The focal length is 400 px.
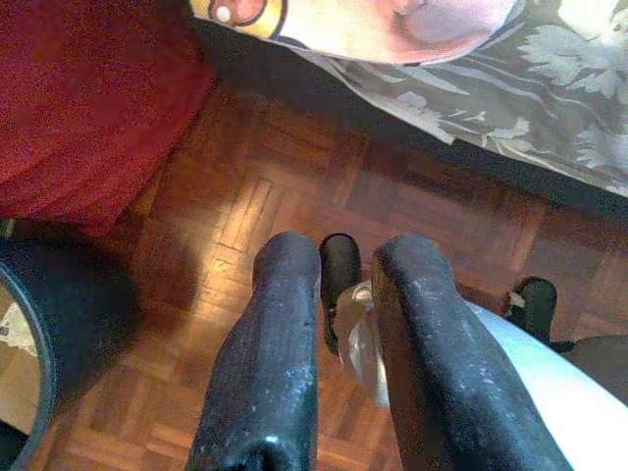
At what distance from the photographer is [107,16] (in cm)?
35.7

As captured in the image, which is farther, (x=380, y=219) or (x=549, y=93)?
(x=380, y=219)

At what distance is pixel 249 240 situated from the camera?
65.5 centimetres

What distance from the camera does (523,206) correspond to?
0.662 metres

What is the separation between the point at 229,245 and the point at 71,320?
0.259 metres

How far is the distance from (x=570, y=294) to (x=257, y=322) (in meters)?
0.753

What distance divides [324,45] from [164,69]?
0.275 metres

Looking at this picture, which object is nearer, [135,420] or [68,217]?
[68,217]

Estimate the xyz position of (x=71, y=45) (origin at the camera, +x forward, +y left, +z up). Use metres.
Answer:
(0.344, 0.218, 0.169)

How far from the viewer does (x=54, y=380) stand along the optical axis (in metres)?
0.411

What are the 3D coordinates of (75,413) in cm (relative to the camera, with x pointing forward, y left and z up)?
(65.9, 41.0, -29.7)

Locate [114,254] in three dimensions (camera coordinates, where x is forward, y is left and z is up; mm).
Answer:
(656, 341, -29)

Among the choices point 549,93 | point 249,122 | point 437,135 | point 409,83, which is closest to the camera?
point 549,93

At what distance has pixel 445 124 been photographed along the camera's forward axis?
438 millimetres

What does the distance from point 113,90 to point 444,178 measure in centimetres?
49.8

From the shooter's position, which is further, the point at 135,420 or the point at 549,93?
the point at 135,420

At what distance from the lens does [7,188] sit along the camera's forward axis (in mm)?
384

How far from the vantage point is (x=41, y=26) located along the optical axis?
1.033 feet

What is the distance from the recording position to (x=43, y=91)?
1.132ft

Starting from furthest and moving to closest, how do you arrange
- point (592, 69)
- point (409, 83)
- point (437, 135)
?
1. point (437, 135)
2. point (409, 83)
3. point (592, 69)

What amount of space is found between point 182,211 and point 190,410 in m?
0.335

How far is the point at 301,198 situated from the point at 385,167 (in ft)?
0.484

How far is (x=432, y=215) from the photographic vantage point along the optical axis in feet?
2.176
